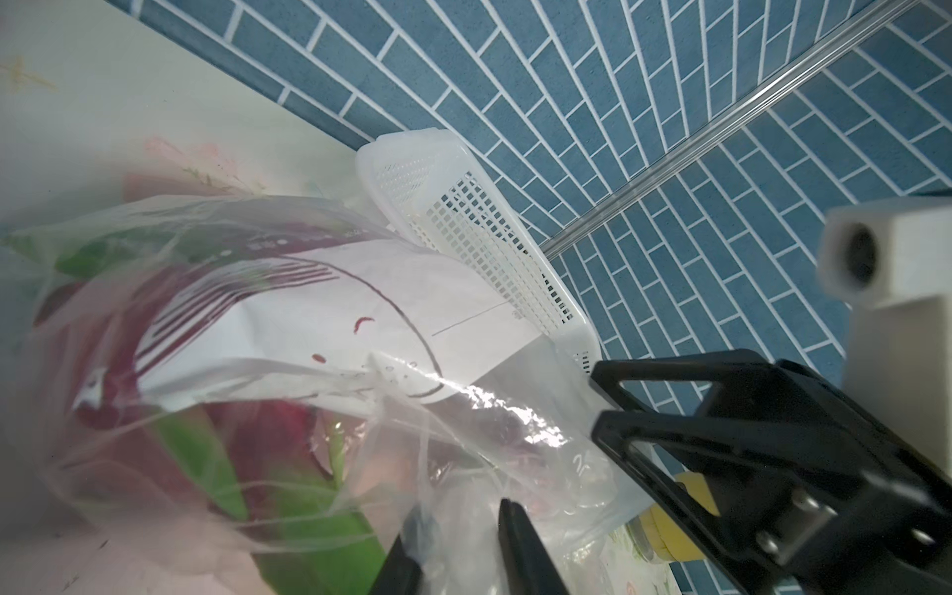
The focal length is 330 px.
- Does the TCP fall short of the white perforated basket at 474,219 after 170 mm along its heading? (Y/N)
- Y
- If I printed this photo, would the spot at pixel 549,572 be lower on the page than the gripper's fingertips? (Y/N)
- Y.
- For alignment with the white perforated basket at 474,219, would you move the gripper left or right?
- From what I can see, right.
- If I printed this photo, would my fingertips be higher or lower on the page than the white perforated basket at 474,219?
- In the photo, the fingertips appear lower than the white perforated basket at 474,219.
